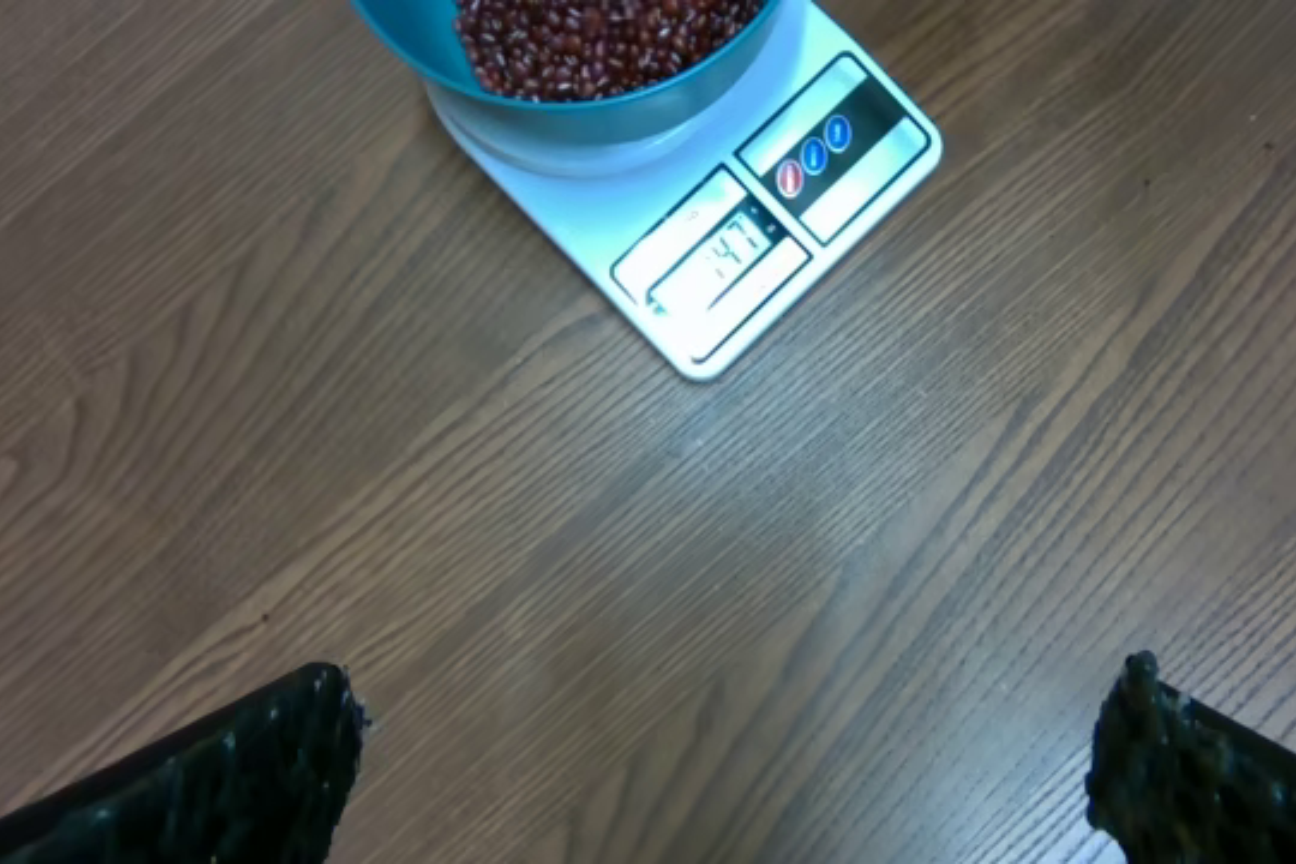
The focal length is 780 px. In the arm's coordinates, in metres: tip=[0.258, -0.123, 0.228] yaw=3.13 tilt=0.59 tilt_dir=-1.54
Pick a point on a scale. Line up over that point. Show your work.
Scale: pixel (704, 217)
Spot straight below the gripper: (752, 590)
Offset right in the picture ~ -0.020 m
Offset up in the picture ~ 0.156 m
Picture right, in the arm's axes = (cos(yaw), sin(yaw)) = (cos(3.13), sin(3.13)) = (-1.000, 0.012)
Picture up, in the arm's axes = (-sin(yaw), cos(yaw)) = (-0.012, -1.000)
Move = offset right * picture right + offset up * picture up = -0.020 * (-1.000, 0.012) + 0.156 * (-0.012, -1.000) = (0.018, -0.156) m
Goal = tip + move = (0.258, -0.123) + (0.018, -0.156) = (0.276, -0.279) m
Length of the move = sqrt(0.018**2 + (-0.156)**2) = 0.157 m
Lined up before moving (within 0.02 m)? 0.157 >= 0.02, so no
